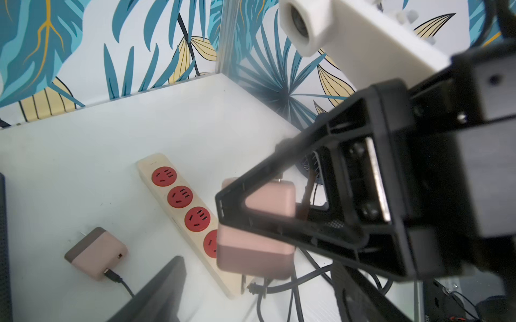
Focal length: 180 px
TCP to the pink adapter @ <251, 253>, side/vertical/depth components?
Left: 0.3 centimeters; up: 0.8 centimeters; back: 0.1 centimeters
